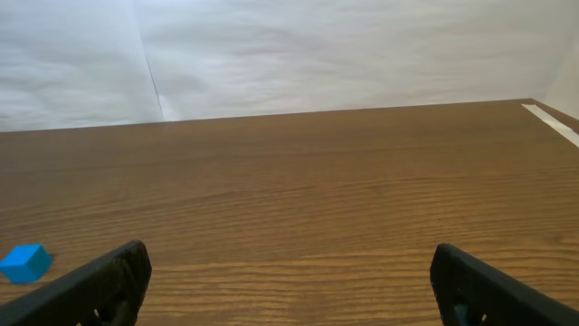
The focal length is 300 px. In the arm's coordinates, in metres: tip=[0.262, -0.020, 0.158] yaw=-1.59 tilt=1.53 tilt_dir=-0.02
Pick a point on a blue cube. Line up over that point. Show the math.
Blue cube: pixel (27, 262)
Spot straight below the gripper: below the picture
Gap right in the picture ≈ -0.269 m
Gap up in the picture ≈ 0.128 m
Picture right, in the arm's axes = (cos(yaw), sin(yaw)) = (cos(-1.59), sin(-1.59)) = (-0.019, -1.000)
Picture up, in the arm's axes = (-sin(yaw), cos(yaw)) = (1.000, -0.019)
Move = gap right × picture right + gap up × picture up = -0.269 × (-0.019, -1.000) + 0.128 × (1.000, -0.019) = (0.133, 0.267) m
Target = tip + move = (0.262, -0.020) + (0.133, 0.267) = (0.395, 0.247) m
Distance to move = √(0.133² + 0.267²) = 0.298 m
Already lined up (within 0.02 m)? 0.298 ≥ 0.02, so no
